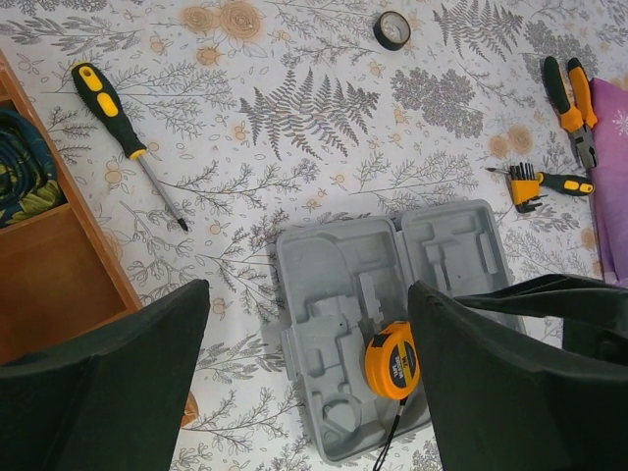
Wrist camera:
[INFO] L/R of the screwdriver at 94,88 w.r.t. gripper: Left
[INFO] the tape measure at 391,363 distance along gripper axis: 47mm
[INFO] the tape measure at 391,363 horizontal side vs hand: Right
[INFO] axial distance tip to the screwdriver at 94,88: 203mm
